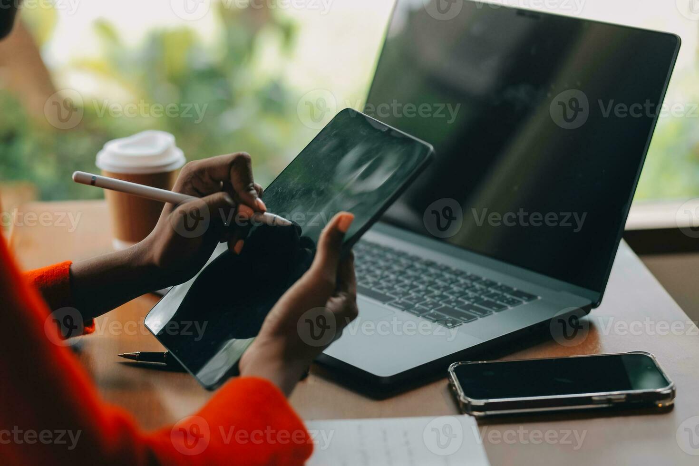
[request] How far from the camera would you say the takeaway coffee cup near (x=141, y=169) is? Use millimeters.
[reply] 933 millimetres
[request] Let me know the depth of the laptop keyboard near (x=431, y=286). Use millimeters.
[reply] 874 millimetres
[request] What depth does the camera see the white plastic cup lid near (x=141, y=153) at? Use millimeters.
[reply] 937 millimetres
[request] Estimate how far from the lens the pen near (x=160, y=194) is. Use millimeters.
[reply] 778 millimetres
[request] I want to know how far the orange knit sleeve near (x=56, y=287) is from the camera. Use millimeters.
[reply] 800 millimetres
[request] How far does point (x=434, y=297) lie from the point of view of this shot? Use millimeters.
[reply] 855 millimetres
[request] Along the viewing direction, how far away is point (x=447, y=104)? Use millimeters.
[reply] 957 millimetres
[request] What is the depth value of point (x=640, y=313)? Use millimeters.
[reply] 873 millimetres
